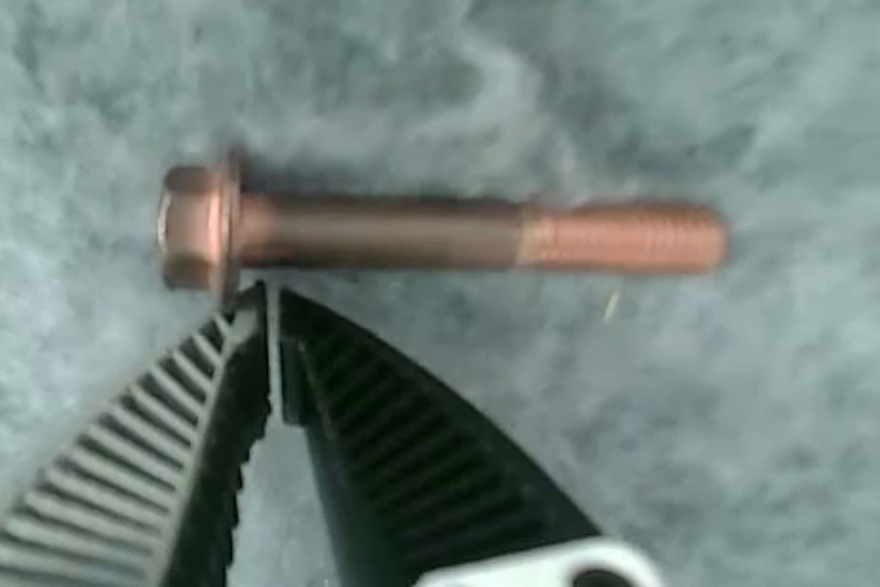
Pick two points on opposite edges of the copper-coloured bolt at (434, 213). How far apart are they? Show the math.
Actual size ≈ 6.7 cm
Endpoints: (159, 229), (652, 202)
Apparent size = sqrt((652 - 159)^2 + (229 - 202)^2) = 494 px
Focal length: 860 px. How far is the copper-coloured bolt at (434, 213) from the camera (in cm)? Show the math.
Distance from the camera = focal length * actual size / apparent size = 860 * 6.7 / 494 = 11.7 cm
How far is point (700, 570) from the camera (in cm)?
14.4
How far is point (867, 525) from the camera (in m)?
0.138
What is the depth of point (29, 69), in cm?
10.5
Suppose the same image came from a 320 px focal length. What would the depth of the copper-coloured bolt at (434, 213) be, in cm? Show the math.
Distance from the camera = focal length * actual size / apparent size = 320 * 6.7 / 494 = 4.3 cm
